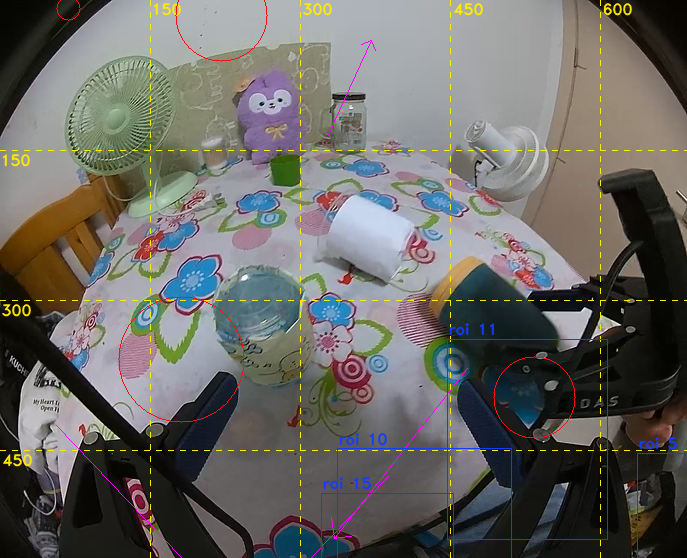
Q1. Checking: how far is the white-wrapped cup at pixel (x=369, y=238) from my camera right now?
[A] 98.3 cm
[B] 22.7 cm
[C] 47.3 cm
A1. B

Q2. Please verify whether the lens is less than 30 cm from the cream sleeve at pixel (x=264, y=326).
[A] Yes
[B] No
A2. A

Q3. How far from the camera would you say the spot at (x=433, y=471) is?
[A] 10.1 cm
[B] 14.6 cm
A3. B

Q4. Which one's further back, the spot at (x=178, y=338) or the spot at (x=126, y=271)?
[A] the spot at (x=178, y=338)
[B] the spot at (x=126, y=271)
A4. B

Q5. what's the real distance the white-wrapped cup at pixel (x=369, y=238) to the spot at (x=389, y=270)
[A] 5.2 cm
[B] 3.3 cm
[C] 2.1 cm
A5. B

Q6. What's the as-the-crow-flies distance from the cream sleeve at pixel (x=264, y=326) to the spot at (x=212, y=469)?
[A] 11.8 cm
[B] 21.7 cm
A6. A

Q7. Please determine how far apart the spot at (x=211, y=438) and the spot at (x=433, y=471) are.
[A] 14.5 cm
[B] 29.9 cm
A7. A

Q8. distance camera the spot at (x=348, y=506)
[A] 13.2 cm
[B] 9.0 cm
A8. A

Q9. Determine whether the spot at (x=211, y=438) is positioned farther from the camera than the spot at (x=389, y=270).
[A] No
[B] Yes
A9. A

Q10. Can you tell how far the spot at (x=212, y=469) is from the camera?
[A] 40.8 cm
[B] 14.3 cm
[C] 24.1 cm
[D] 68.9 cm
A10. B

